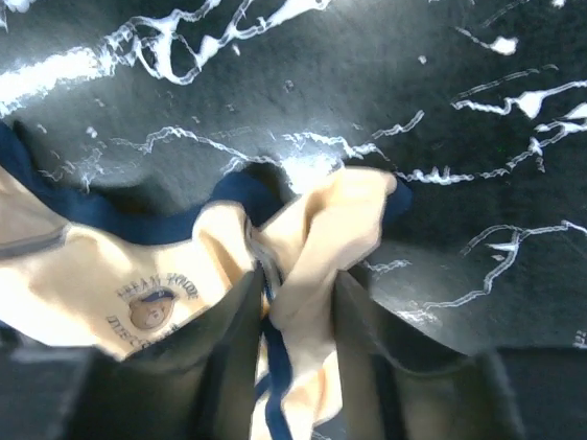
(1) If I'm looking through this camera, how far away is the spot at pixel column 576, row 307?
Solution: 0.151 metres
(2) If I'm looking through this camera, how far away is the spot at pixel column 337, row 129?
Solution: 0.158 metres
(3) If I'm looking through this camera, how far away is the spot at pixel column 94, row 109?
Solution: 0.190 metres
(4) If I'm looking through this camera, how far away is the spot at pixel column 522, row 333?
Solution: 0.160 metres
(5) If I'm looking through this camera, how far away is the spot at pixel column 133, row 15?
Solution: 0.170 metres
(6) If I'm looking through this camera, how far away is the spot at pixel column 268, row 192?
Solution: 0.172 metres
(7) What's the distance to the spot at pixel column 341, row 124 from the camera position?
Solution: 0.157 metres
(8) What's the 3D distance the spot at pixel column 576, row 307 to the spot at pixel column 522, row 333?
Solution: 0.022 metres
